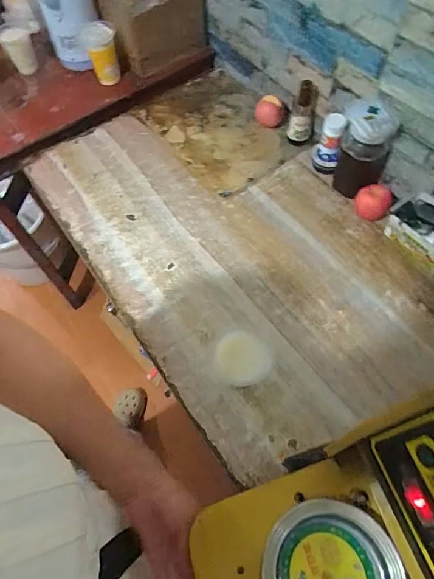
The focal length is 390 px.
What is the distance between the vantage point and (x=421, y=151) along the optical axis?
0.691 metres

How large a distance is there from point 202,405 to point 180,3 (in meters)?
0.936

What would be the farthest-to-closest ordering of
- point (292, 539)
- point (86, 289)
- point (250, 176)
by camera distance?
point (86, 289), point (250, 176), point (292, 539)

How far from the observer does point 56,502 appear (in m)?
0.241

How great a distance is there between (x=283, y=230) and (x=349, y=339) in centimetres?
25.1

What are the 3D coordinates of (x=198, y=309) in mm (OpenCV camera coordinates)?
(-33, 35, 703)

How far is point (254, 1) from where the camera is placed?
2.627 ft

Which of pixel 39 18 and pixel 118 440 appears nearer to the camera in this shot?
pixel 118 440

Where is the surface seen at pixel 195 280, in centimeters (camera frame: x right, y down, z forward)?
(-4.1, -1.8, 73.5)

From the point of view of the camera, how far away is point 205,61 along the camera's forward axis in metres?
1.003

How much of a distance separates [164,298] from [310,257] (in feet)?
0.939

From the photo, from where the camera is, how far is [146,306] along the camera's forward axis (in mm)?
716

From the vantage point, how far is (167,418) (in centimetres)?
134.7

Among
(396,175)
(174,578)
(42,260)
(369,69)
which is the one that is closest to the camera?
(174,578)

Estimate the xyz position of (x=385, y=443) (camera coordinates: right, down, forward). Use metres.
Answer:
(0.127, 0.116, 0.296)

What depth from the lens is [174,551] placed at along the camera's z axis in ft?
1.398

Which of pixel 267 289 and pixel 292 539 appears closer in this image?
pixel 292 539

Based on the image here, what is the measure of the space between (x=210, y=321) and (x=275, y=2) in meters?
0.629

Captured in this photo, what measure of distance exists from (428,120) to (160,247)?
51.6cm

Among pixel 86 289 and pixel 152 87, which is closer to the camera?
pixel 152 87

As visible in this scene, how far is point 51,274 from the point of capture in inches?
53.55

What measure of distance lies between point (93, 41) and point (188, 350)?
29.99 inches

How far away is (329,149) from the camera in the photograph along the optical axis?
0.808m
